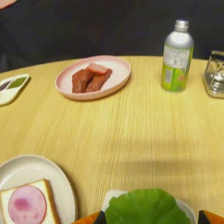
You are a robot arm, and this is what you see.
<question>Camera distance of the surface at [185, 97]? [centimetres] A rough figure will do. Say it as you would aloud.</question>
<answer>Thirty-eight centimetres</answer>
<question>The surface at [142, 19] vs the pale wooden tabletop at [138, 141]: how much deeper into the scene is the first? [centimetres] A rough figure will do. Say it as you would aloud.</question>
<answer>Twenty-two centimetres</answer>
<question>Distance of the surface at [207, 124] from camera < 10 centimetres?</question>
<answer>No</answer>
<question>closer to camera: the surface at [221, 28] or the surface at [157, 186]?</question>
<answer>The surface at [157, 186]</answer>
<question>I want to know how far the surface at [190, 200] is from the camera. [centimetres] A rough figure will do. Say it as you would aloud.</question>
<answer>Twenty-one centimetres</answer>
<question>In this picture, how far from the camera is the surface at [217, 157]? [centimetres] A rough figure will do. Say it as you would aloud.</question>
<answer>Twenty-five centimetres</answer>
<question>What's the length of the vector from the pale wooden tabletop at [138, 141] to the surface at [142, 19]? [centimetres] A rough figure will do. Say it as you would aloud.</question>
<answer>Forty-seven centimetres</answer>
